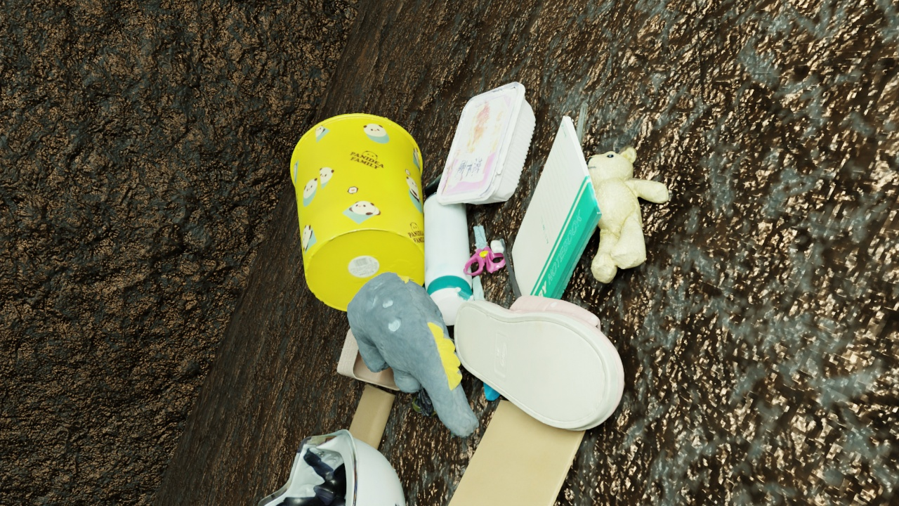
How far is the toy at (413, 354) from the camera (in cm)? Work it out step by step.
Edge pixels: (384, 273), (453, 434)
Real size across the view ≈ 22.3 cm
Apparent size = √((453 − 384)² + (434 − 273)²) = 175 px
Focal length ≈ 640 px
Distance from the camera = focal length × real size ÷ apparent size = 640 × 22.3 ÷ 175 = 81.6 cm
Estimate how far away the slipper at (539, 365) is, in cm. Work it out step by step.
Edge pixels: (454, 334), (623, 391)
Real size across the view ≈ 18.0 cm
Apparent size = √((623 − 454)² + (391 − 334)²) = 178 px
Distance from the camera = focal length × real size ÷ apparent size = 640 × 18.0 ÷ 178 = 64.7 cm
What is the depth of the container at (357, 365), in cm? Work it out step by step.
Edge pixels: (337, 368), (399, 388)
Real size across the view ≈ 10.3 cm
Apparent size = √((399 − 337)² + (388 − 368)²) = 65 px
Distance from the camera = focal length × real size ÷ apparent size = 640 × 10.3 ÷ 65 = 101.4 cm
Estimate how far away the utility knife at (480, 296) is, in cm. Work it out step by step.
Edge pixels: (473, 276), (492, 401)
Real size across the view ≈ 15.8 cm
Apparent size = √((492 − 473)² + (401 − 276)²) = 126 px
Distance from the camera = focal length × real size ÷ apparent size = 640 × 15.8 ÷ 126 = 80.3 cm
